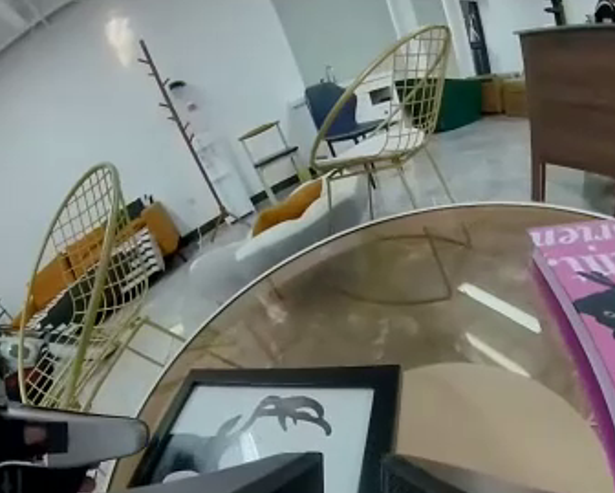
* **range delta pixel column 220, row 231 minus pixel column 432, row 224:** 2.27 m.
* **pixel column 154, row 427 range from camera:** 0.22 m.
* **true distance pixel column 211, row 349 to pixel column 220, row 231:** 2.42 m.
* **depth order pixel column 211, row 349 vs pixel column 458, row 120 - farther:** Pixel column 458, row 120.
* **pixel column 491, row 120 range from camera:** 2.88 m.
* **Euclidean pixel column 432, row 224–pixel column 458, row 120:** 3.26 m.
* **depth at pixel column 421, row 186:** 1.66 m.
